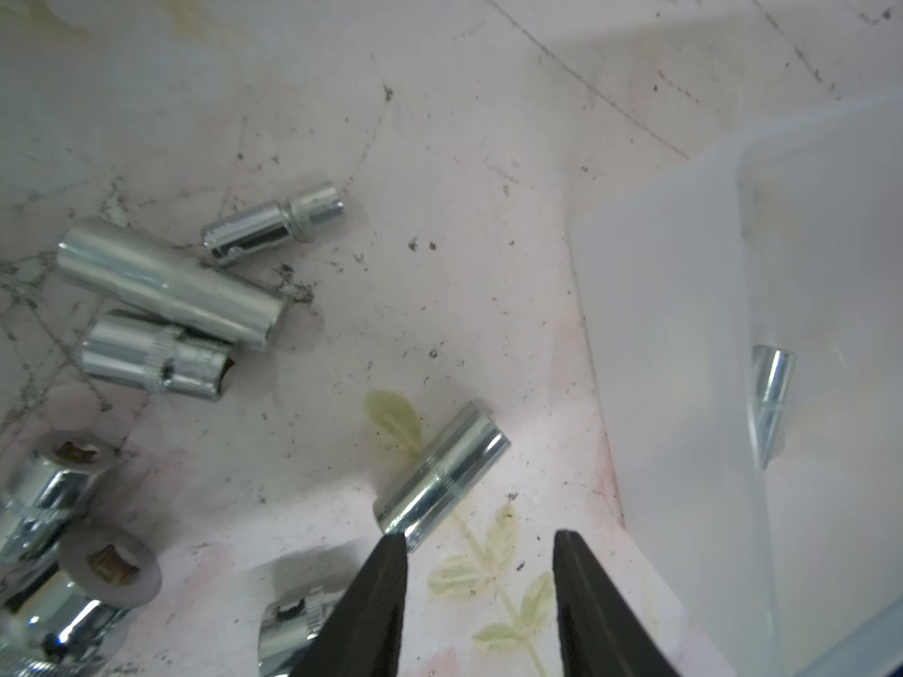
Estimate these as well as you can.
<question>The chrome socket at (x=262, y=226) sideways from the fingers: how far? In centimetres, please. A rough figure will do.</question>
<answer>left 6 centimeters</answer>
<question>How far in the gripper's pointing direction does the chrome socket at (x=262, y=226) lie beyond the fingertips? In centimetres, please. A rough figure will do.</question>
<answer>4 centimeters</answer>
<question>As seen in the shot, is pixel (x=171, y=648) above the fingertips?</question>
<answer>no</answer>
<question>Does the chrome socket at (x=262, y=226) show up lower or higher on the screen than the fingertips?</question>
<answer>higher</answer>
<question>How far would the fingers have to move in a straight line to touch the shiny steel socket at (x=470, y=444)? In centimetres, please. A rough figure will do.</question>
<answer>4 centimeters</answer>
